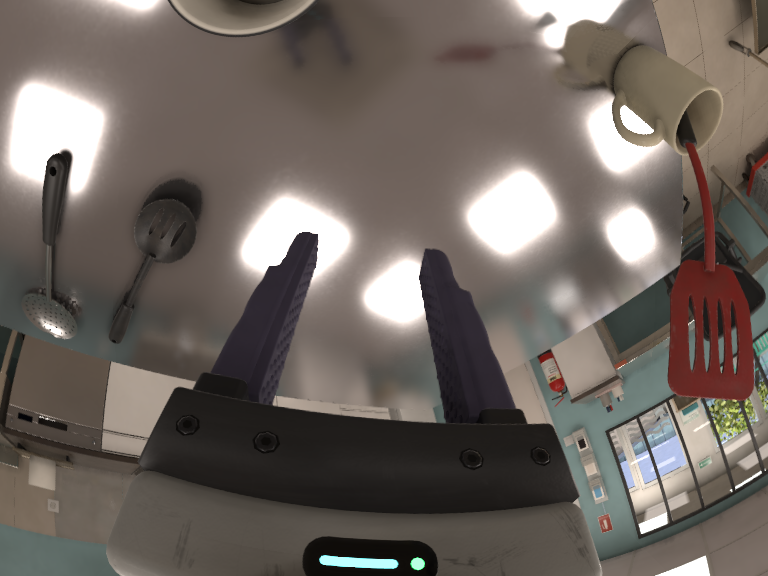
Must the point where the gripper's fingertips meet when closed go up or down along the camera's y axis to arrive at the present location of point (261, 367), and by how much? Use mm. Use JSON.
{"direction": "down", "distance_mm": 36}

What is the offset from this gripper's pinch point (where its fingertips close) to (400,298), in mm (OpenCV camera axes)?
(31, 31, 332)

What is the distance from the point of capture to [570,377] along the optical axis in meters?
2.279

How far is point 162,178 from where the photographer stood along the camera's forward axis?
25.8 cm

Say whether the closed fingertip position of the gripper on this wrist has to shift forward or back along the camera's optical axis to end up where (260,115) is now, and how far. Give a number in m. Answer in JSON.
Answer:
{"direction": "forward", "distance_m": 0.073}

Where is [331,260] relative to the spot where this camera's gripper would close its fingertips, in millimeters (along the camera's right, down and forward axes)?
(-55, -17, 235)

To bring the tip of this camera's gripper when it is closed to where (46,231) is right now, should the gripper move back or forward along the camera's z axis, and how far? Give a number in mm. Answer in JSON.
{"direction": "forward", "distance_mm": 68}

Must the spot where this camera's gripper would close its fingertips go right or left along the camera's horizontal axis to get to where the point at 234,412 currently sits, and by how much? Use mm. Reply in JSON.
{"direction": "left", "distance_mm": 21}

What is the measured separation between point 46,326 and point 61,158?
0.337m

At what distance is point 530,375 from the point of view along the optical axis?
3037 millimetres

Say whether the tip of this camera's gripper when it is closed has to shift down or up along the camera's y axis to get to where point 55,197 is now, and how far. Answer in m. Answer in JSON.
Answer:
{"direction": "up", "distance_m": 0.069}

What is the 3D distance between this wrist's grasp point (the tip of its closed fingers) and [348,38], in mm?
171

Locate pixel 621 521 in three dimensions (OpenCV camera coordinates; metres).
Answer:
(1.991, 1.958, 1.937)

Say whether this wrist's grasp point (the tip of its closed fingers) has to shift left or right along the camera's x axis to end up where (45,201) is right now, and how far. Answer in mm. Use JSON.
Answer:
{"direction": "left", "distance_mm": 319}

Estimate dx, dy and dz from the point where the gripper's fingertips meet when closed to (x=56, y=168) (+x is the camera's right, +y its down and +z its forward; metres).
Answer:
(-0.281, -0.089, 0.025)

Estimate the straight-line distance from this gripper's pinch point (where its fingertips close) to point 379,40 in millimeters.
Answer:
173

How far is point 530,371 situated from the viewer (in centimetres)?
304.7

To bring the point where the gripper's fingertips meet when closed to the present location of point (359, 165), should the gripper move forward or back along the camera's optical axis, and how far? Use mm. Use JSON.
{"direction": "forward", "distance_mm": 136}
